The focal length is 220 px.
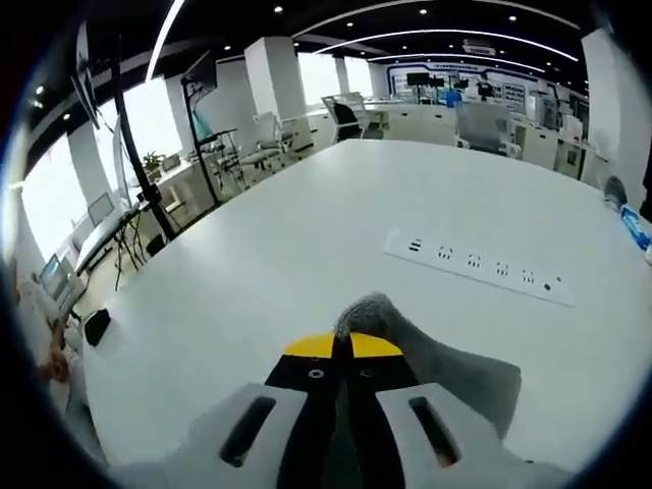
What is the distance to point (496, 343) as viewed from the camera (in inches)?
5.80

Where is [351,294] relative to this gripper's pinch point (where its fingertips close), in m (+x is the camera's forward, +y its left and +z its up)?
(0.107, -0.005, -0.009)

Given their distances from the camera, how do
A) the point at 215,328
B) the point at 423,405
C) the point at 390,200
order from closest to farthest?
1. the point at 423,405
2. the point at 215,328
3. the point at 390,200

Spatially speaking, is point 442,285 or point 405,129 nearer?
point 442,285

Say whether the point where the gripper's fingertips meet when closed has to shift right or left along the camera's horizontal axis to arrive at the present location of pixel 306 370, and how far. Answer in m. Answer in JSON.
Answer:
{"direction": "left", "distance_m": 0.024}

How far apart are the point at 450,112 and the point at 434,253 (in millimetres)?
2214

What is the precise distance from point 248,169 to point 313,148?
5.043ft

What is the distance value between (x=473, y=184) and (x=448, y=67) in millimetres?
6550

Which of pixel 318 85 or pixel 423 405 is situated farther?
pixel 318 85

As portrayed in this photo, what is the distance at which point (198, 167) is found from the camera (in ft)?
5.232

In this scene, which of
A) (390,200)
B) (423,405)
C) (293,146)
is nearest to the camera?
(423,405)

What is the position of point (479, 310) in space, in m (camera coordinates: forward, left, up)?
(0.183, -0.151, -0.077)

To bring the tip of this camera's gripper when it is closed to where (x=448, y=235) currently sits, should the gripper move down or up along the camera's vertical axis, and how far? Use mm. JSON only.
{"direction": "up", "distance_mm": 58}

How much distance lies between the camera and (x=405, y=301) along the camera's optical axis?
215mm

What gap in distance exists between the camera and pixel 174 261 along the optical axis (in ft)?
1.138

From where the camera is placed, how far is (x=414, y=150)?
2.105 feet

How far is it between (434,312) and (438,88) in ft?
19.893

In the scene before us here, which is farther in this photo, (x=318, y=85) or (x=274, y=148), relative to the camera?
(x=318, y=85)

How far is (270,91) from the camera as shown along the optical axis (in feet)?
10.620

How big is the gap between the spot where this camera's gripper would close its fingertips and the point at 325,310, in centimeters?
10.2

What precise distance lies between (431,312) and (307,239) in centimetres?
21.0

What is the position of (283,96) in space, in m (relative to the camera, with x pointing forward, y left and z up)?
(3.416, 1.027, 2.714)

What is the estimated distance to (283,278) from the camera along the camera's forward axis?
0.893ft

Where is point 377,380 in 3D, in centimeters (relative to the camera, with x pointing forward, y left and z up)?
(6.5, -1.5, -5.2)

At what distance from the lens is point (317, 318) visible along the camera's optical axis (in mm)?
217

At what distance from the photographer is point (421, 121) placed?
2007 mm

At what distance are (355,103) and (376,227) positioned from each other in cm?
243.6
